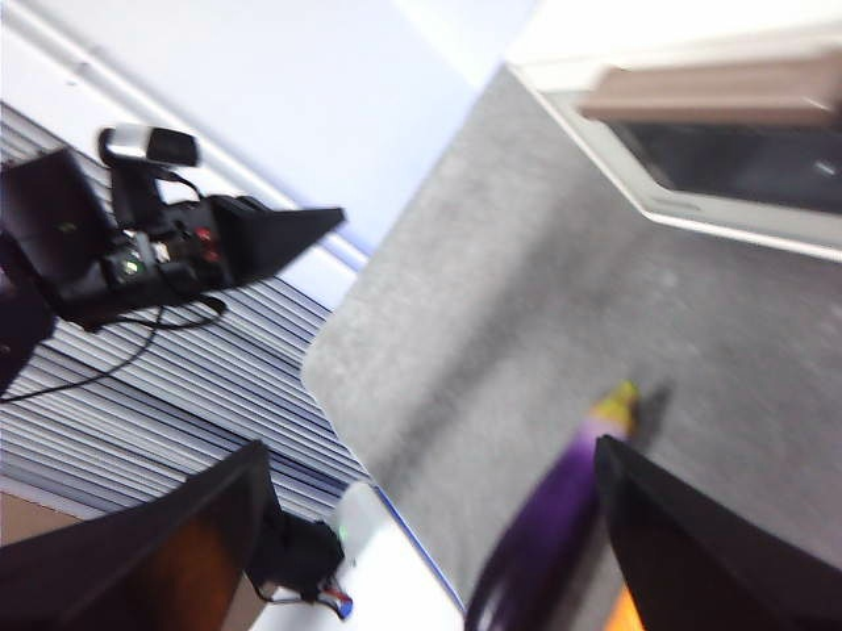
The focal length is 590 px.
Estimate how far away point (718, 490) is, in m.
0.353
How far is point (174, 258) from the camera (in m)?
0.381
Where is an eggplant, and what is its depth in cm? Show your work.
Location: (561, 513)
Endpoints: (529, 497), (593, 530)
Apparent size = √((593 − 529)² + (530 − 497)²) = 72 px
Physical size ≈ 4.5 cm
Distance = focal length × physical size ÷ apparent size = 590 × 4.5 ÷ 72 = 36.9 cm
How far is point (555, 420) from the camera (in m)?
0.471
